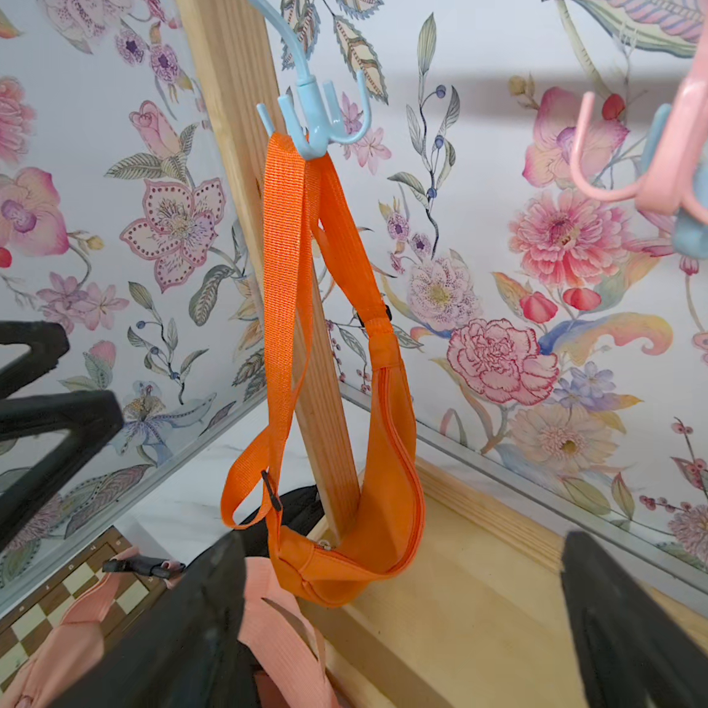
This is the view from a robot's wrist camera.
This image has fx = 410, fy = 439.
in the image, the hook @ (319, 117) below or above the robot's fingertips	Above
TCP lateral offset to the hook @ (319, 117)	Left 5.0 centimetres
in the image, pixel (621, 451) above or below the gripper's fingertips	Above
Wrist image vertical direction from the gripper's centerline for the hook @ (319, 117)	Up
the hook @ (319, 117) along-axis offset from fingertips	19.5 centimetres
